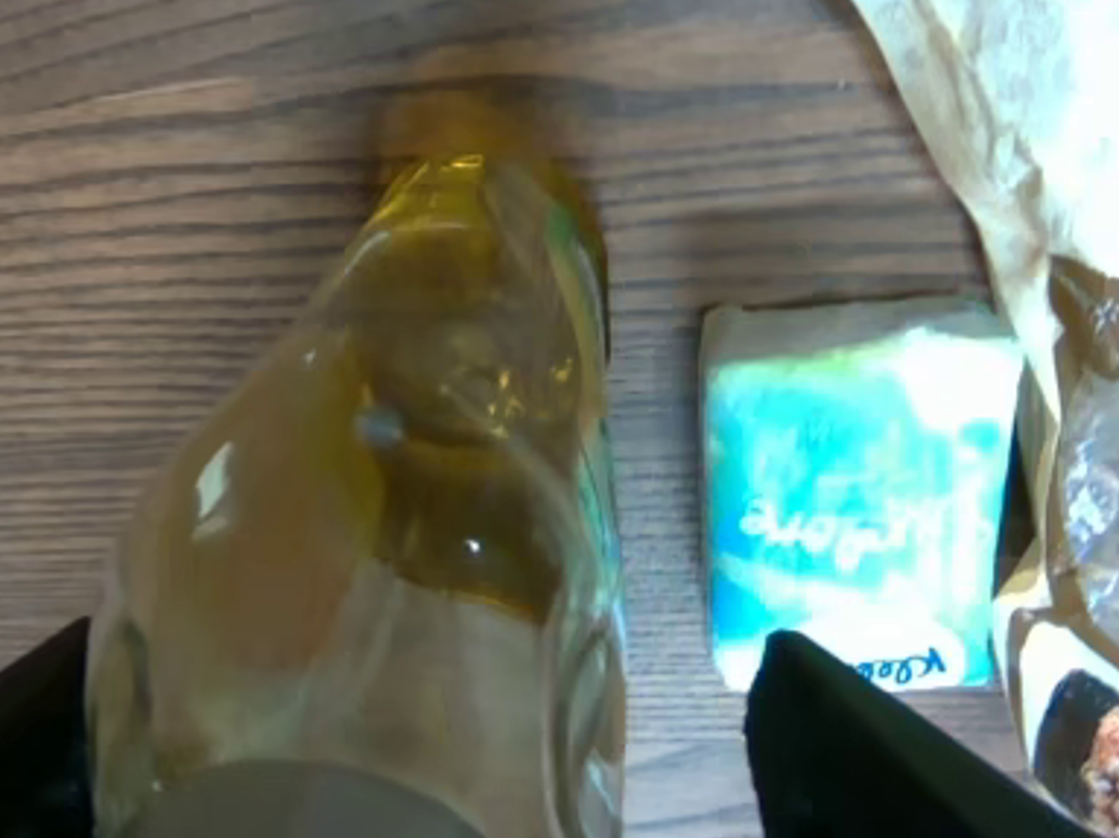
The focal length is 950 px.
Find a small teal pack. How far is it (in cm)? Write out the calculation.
Location: (863, 389)
Opposite edges: (708, 493), (1003, 493)
Size in pixels = 1003 − 708 = 295 px
True size ≈ 4.9 cm
Distance from the camera = focal length × true size / size in pixels = 950 × 4.9 / 295 = 15.8 cm
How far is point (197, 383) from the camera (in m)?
0.208
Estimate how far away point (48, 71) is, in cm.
18.8
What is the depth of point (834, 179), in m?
0.175
